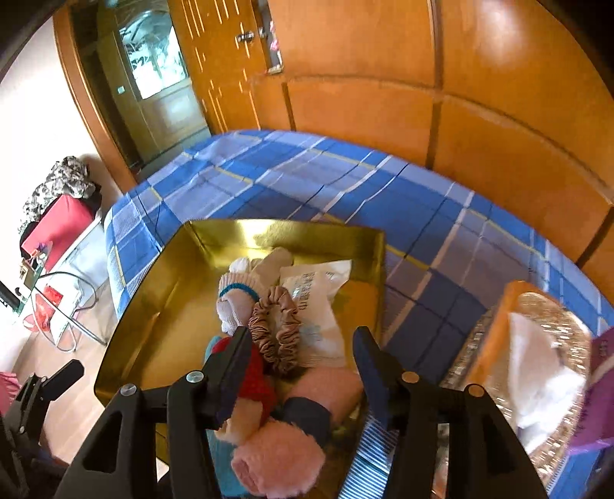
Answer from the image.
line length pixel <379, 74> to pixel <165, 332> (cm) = 54
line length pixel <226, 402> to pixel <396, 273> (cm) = 23
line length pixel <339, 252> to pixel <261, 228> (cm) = 10
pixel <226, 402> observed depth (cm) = 7
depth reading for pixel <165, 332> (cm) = 26
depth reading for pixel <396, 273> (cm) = 25
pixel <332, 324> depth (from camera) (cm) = 19
